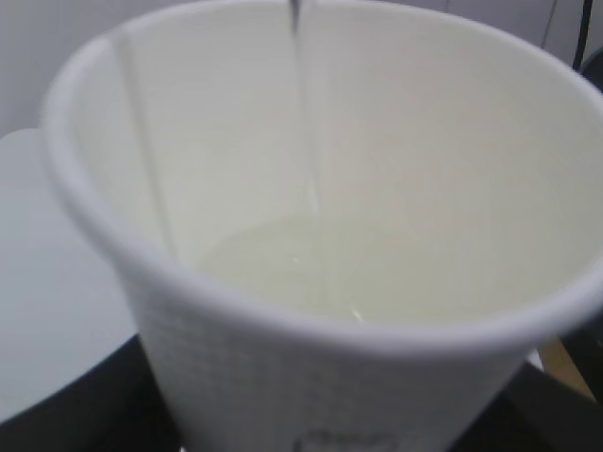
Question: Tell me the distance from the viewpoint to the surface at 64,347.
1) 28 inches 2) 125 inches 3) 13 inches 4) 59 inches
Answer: 3)

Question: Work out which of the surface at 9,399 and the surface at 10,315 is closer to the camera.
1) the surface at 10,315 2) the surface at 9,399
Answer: 2)

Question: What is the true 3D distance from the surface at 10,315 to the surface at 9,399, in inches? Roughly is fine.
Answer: 3 inches.

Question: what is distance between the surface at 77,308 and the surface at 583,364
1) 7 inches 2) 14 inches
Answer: 2)

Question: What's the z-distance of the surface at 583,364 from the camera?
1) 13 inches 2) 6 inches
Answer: 1)

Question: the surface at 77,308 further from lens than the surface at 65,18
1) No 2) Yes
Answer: 1)

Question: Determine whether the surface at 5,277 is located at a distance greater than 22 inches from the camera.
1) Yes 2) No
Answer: 2)

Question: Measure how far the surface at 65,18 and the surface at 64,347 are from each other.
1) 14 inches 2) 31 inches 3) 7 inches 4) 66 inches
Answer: 1)

